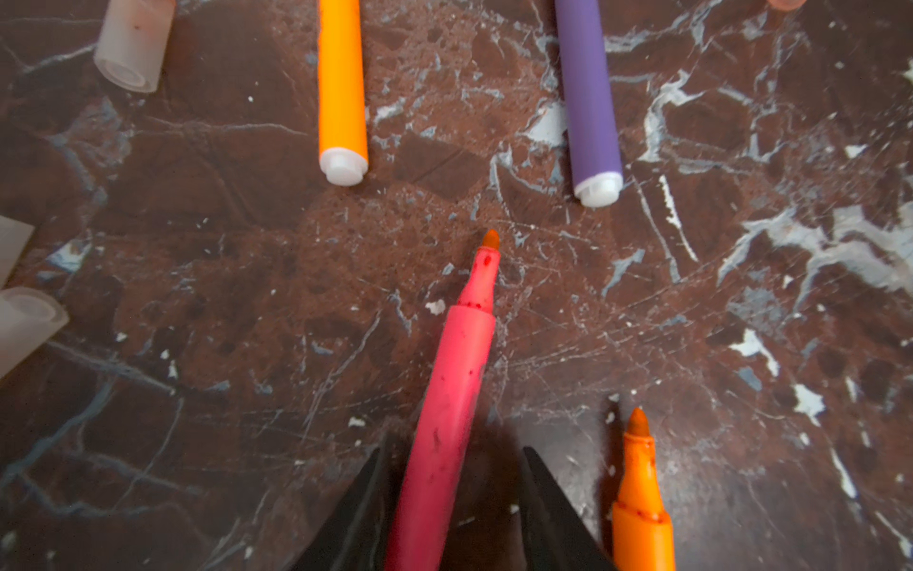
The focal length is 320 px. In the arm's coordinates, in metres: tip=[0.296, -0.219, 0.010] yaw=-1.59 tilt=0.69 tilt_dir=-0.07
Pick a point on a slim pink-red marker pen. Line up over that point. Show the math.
Slim pink-red marker pen: at (460, 369)
Spot straight below the gripper: (452, 469)
Gap right in the image ~ 0.001 m
Gap up in the image ~ 0.027 m
Image right, in the arm's axes = (cos(yaw), sin(yaw)) = (cos(-1.59), sin(-1.59)) = (-0.019, -1.000)
Image up, in the arm's axes = (-sin(yaw), cos(yaw)) = (1.000, -0.019)
Move = gap right * image right + gap up * image up = 0.001 * (-0.019, -1.000) + 0.027 * (1.000, -0.019) = (0.027, -0.002) m
Goal = tip + move = (0.296, -0.219) + (0.027, -0.002) = (0.323, -0.221) m
Distance to move = sqrt(0.027**2 + (-0.002)**2) = 0.027 m
Lined up before the move (within 0.02 m)? 0.027 >= 0.02, so no
